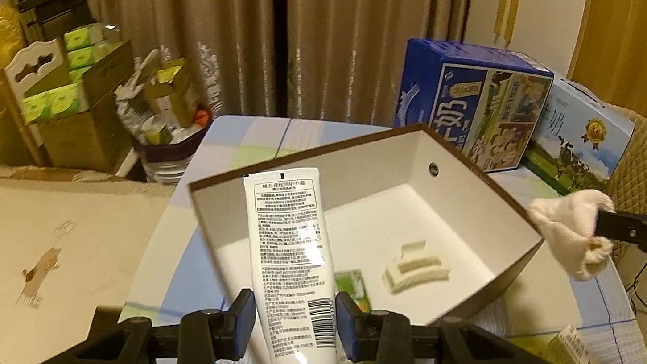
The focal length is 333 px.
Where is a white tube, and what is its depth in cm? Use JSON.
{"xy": [292, 255], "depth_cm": 16.1}
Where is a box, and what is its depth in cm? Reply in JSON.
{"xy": [459, 183], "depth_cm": 42.1}
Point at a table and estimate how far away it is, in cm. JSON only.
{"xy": [550, 331], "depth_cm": 33.3}
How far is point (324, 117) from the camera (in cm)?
160.8
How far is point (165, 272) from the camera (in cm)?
40.4
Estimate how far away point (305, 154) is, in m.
0.39
